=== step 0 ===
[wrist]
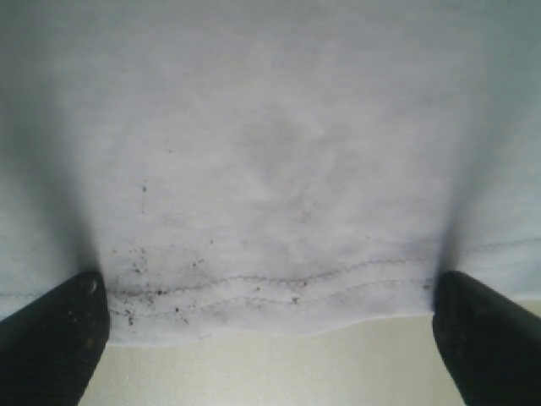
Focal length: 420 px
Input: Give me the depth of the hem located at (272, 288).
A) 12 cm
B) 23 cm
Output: A)
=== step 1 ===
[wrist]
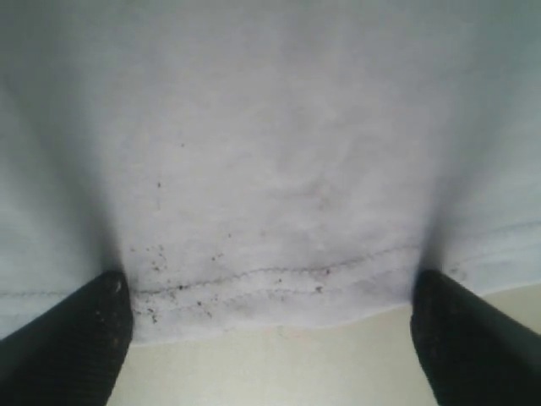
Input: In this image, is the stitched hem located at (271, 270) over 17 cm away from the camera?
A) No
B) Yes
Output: A)
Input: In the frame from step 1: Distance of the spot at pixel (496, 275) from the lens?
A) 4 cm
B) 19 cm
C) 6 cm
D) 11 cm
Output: D)
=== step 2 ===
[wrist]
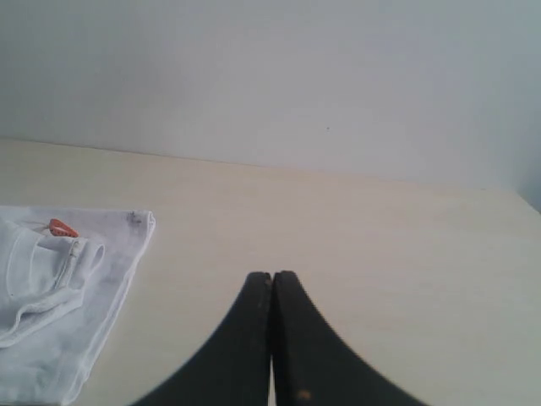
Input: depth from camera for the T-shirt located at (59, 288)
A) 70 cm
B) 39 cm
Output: B)
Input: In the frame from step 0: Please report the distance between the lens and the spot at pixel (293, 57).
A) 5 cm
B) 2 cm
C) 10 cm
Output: C)
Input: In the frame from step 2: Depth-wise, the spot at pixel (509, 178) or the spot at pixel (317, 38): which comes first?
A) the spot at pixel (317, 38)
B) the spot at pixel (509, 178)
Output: A)
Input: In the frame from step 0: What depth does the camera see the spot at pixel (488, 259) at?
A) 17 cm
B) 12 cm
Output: B)
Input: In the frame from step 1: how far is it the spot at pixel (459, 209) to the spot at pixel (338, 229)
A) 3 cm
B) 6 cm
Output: A)
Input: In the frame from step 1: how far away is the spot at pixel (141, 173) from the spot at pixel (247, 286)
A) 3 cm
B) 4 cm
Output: B)
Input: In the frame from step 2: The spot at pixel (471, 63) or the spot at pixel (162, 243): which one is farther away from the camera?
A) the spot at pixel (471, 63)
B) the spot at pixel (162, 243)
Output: A)
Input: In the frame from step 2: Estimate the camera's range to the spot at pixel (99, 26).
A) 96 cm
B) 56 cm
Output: B)
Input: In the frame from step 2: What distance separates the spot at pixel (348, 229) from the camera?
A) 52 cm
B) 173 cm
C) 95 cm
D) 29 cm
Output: A)
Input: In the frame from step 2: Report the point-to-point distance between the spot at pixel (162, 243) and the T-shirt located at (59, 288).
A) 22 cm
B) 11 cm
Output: B)
